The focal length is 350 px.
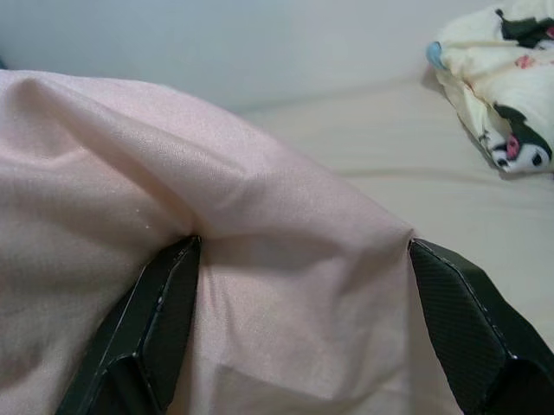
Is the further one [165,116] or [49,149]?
[165,116]

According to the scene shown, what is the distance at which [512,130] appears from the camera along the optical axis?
567 millimetres

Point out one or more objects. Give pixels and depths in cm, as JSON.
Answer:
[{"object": "plain pink fabric", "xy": [286, 259], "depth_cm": 10.6}]

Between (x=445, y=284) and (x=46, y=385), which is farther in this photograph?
(x=445, y=284)

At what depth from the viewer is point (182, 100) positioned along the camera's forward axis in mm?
123

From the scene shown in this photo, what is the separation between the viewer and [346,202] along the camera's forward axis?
4.05 inches

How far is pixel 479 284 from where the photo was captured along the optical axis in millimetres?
83

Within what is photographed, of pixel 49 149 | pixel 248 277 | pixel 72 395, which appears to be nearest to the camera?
pixel 72 395

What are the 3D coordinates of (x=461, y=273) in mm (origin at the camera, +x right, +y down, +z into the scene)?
(44, 17, 84)

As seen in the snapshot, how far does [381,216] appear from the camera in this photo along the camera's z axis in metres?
0.107

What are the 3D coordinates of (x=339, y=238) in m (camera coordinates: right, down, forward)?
(0.018, 0.010, 0.100)

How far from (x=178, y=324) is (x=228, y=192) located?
0.114ft

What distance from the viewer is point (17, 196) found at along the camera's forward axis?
0.074 m

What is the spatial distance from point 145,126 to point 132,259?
0.107 feet

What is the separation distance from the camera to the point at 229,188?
3.56 inches

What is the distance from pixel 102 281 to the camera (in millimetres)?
80

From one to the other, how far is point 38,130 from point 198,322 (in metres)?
0.064

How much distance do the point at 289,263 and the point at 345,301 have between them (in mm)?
21
